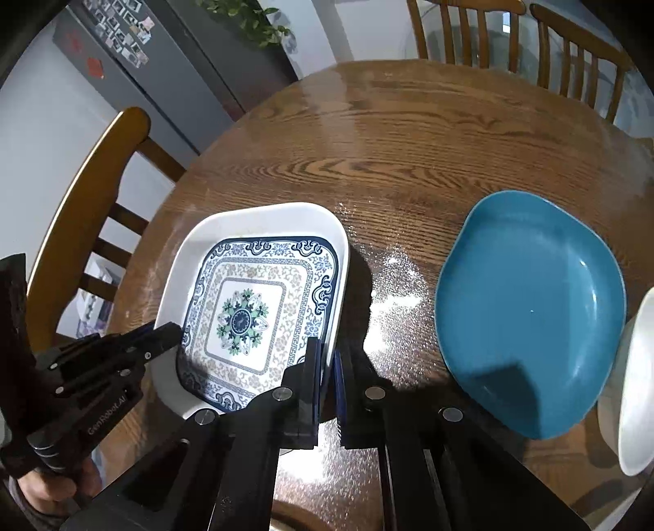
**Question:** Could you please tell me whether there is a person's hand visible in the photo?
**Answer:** Yes, part of a person's hand is visible at the lower left.

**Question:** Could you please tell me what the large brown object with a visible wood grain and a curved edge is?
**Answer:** It is a wooden table.

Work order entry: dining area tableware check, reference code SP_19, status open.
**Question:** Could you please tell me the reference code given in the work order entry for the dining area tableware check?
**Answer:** The reference code is SP_19.

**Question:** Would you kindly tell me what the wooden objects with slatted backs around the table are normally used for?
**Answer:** Sitting on

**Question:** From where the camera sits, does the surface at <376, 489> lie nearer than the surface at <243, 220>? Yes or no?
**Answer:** yes

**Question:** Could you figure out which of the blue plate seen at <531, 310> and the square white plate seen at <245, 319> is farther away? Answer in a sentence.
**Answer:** That's the square white plate.

